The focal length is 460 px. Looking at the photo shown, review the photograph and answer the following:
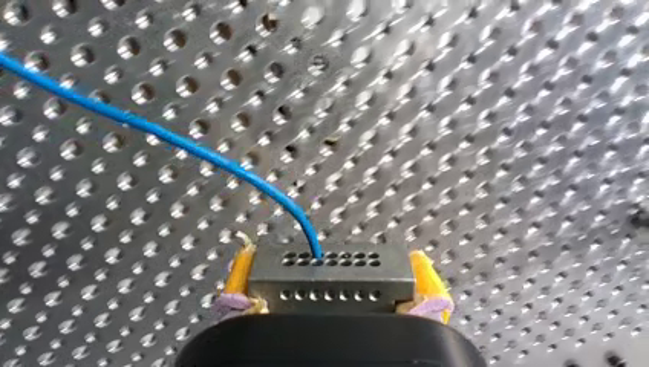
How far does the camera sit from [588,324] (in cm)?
30.7

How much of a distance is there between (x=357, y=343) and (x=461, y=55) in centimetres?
17.7

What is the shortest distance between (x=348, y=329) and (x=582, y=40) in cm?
20.8

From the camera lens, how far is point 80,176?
0.736ft

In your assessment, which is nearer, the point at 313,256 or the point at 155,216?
the point at 313,256

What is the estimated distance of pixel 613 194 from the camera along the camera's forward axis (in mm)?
263

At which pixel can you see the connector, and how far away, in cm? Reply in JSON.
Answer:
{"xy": [329, 268], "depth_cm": 11.8}

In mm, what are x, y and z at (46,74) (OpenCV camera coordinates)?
(-122, -53, 202)

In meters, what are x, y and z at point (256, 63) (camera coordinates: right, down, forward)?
(-0.032, -0.060, 0.209)

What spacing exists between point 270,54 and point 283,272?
12.5 centimetres

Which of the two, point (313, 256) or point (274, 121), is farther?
point (274, 121)

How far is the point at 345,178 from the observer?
24.0cm

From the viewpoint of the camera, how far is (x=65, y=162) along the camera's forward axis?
0.22 metres

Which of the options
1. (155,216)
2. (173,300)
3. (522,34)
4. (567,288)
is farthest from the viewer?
(567,288)

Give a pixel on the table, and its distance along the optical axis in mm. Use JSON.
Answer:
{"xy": [473, 153], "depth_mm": 242}

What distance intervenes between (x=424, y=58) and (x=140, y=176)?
0.488 feet

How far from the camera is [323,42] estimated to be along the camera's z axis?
20.9 cm

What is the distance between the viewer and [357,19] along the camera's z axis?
20.6cm

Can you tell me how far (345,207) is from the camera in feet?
0.81

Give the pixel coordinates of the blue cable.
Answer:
(176,141)
